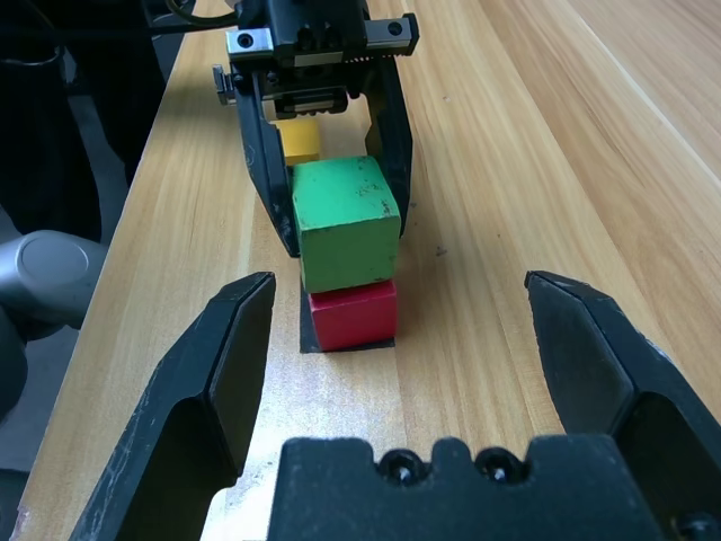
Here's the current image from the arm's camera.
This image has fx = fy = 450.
1. Is the gripper opening of 0.72 in wide enough to fit around the green block at pixel (344, 203)? Return a boolean.
False
2. Does the red block at pixel (354, 316) measure less than 2.2 in in width? Return a boolean.
True
3. The yellow block at pixel (299, 132) stays put while the green block at pixel (344, 203) is moved to it. Is that move closer to the camera or farther from the camera?
Farther.
4. So if the yellow block at pixel (299, 132) were to go to where the red block at pixel (354, 316) is, what's that move in the camera's left/right, up/down and forward/back? Give it in inches. Round it.
Right: 1 in, down: 4 in, back: 3 in.
